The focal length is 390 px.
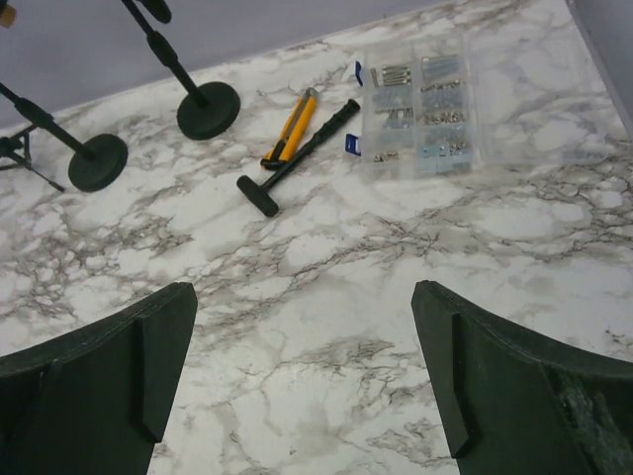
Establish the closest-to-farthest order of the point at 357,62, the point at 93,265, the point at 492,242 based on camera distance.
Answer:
1. the point at 492,242
2. the point at 357,62
3. the point at 93,265

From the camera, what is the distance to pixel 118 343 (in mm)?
92

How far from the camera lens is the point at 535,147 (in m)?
0.461

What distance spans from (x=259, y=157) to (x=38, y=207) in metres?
0.412

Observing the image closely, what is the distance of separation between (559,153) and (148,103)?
0.647 metres

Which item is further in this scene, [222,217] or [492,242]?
[222,217]

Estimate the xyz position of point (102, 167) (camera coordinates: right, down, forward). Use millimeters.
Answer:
(-355, -118, 631)

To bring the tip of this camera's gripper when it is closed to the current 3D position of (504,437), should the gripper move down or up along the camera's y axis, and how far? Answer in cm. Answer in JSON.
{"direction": "down", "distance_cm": 2.1}

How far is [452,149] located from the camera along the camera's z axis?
19.04 inches

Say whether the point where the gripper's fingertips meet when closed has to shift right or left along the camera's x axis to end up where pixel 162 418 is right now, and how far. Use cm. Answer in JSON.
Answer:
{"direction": "left", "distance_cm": 4.2}

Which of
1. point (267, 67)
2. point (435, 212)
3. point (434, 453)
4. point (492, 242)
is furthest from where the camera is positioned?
point (267, 67)

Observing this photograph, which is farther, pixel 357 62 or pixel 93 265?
pixel 93 265

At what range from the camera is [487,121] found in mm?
492

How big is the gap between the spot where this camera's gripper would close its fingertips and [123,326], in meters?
0.067

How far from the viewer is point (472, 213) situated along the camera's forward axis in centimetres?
45.1

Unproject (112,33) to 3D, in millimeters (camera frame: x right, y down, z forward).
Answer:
(-336, -335, 623)

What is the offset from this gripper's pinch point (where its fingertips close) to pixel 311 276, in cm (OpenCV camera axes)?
(-0.4, 2.5, 32.6)

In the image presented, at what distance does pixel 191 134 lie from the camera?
2.011ft

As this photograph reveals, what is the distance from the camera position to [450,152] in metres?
0.483

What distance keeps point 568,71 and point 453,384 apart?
0.537 meters

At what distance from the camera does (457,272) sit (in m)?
0.430

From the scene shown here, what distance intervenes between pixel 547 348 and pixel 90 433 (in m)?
0.098

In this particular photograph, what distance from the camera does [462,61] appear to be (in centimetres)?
53.6

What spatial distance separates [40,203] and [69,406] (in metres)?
0.736

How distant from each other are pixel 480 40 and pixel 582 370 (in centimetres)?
59.8

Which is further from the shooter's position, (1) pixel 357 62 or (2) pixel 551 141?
(1) pixel 357 62

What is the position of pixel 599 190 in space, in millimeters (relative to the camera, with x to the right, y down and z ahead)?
(309, -54, 423)
